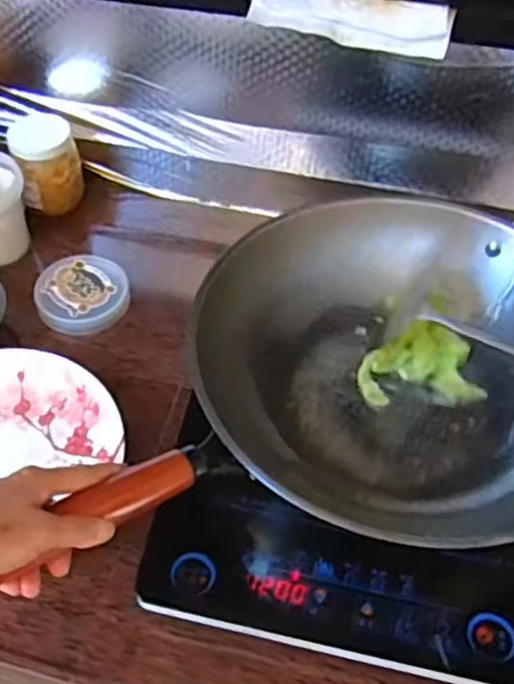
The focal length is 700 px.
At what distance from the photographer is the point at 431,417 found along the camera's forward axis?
2.112 ft

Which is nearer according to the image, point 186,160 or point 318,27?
point 318,27

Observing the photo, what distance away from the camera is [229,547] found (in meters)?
0.552

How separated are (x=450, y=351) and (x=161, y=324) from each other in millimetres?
306

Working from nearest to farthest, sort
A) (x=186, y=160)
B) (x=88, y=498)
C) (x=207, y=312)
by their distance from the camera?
(x=88, y=498) < (x=207, y=312) < (x=186, y=160)

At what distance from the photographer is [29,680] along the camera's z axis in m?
1.129

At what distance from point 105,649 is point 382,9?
1.923 ft

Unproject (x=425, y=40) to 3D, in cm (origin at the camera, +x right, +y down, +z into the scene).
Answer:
(14.0, -25.3, 61.9)

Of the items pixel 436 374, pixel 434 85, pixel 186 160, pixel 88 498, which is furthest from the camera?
pixel 434 85

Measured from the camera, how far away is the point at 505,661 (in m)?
0.517

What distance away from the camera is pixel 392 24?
2.032 ft

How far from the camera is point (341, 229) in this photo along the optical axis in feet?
2.173

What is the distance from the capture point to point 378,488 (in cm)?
59.0

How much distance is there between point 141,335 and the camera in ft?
2.488

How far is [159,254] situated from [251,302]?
9.93 inches

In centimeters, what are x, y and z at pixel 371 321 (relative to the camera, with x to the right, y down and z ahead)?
(11.2, -1.9, 70.1)

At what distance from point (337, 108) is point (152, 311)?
0.460m

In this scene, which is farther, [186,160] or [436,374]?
[186,160]

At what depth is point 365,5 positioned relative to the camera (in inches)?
24.57

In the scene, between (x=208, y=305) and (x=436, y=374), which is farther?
(x=436, y=374)

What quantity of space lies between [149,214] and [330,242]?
348mm

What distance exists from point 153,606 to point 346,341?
317 mm

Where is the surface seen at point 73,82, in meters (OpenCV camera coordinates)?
(-0.223, -0.313, 0.847)
